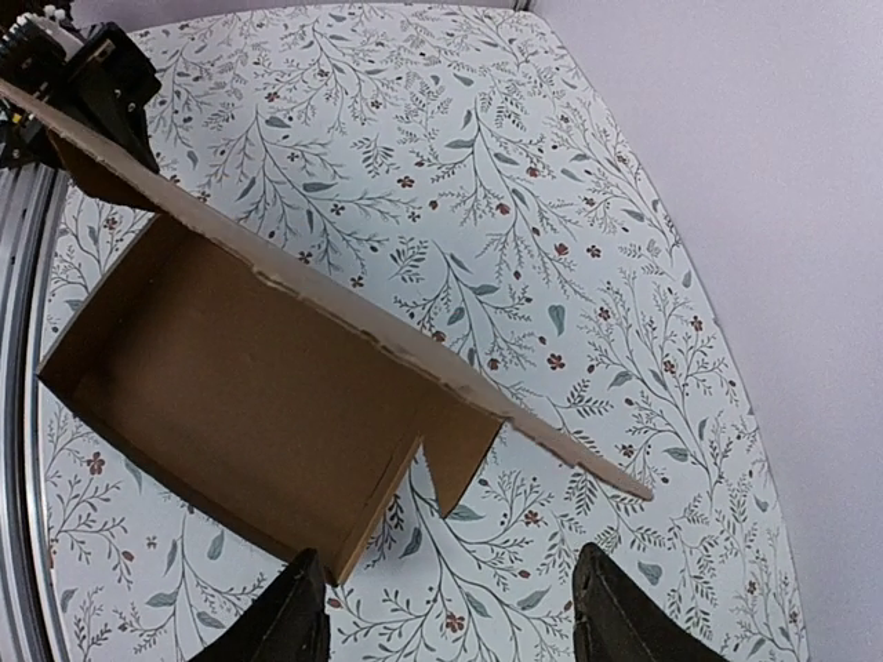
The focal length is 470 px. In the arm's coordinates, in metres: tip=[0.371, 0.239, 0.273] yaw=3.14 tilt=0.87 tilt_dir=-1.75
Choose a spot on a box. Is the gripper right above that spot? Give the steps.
Box: pixel (271, 396)
Spot straight below the gripper: (379, 537)
Gap right in the image: about -0.088 m
Gap up in the image: about 0.107 m
Image right, in the arm's axes = (cos(yaw), sin(yaw)) = (cos(3.14), sin(3.14)) = (-1.000, 0.002)
Image up, in the arm's axes = (-sin(yaw), cos(yaw)) = (-0.002, -1.000)
Move = gap right * image right + gap up * image up = -0.088 * (-1.000, 0.002) + 0.107 * (-0.002, -1.000) = (0.088, -0.107) m
Goal = tip + move = (0.371, 0.239) + (0.088, -0.107) = (0.459, 0.132) m
Length of the move = sqrt(0.088^2 + (-0.107)^2) = 0.139 m
Lined up (within 0.02 m)? 0.139 >= 0.02, so no
